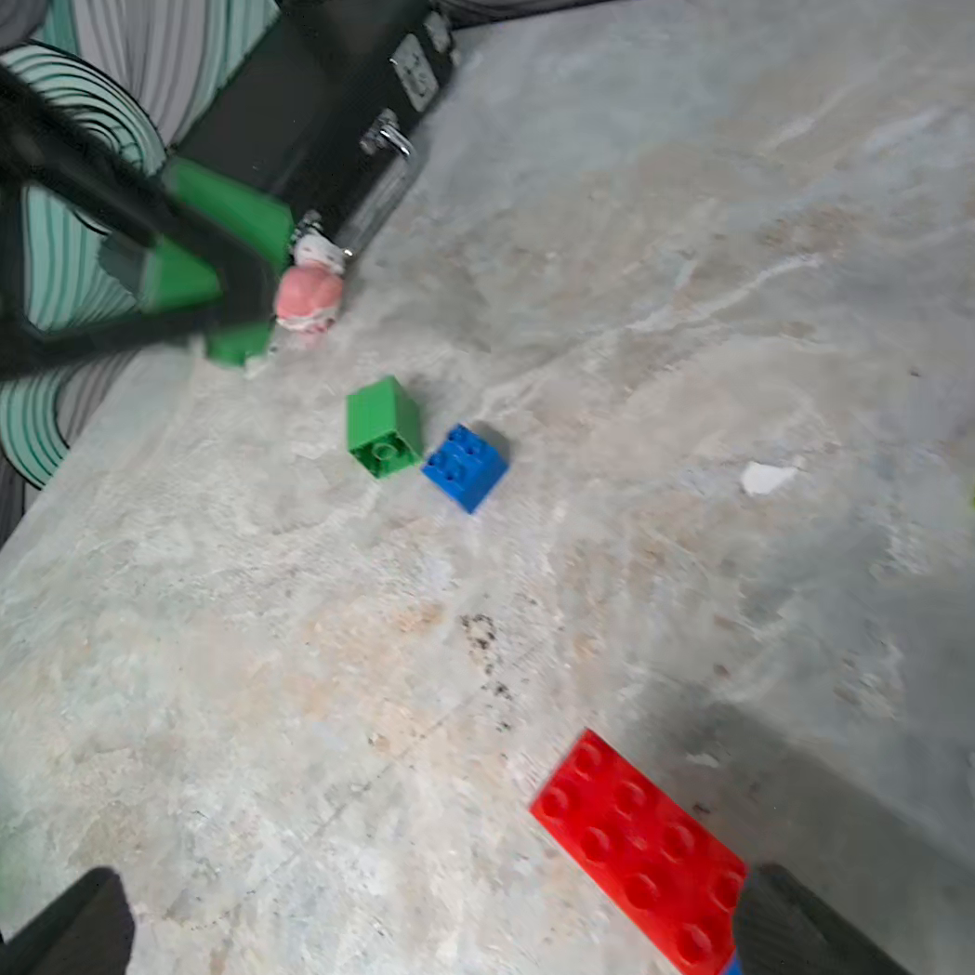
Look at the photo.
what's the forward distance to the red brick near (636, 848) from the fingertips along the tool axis 6.6cm
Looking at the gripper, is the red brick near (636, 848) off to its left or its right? right
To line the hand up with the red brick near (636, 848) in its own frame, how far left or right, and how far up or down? right: 6.3cm, down: 6.9cm
